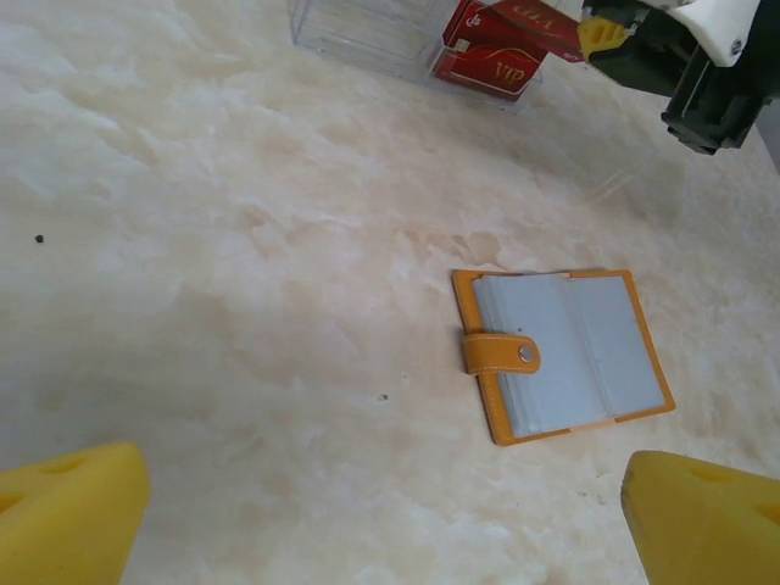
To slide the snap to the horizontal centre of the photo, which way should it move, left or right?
Left.
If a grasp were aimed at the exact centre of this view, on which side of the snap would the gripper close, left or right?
Left.
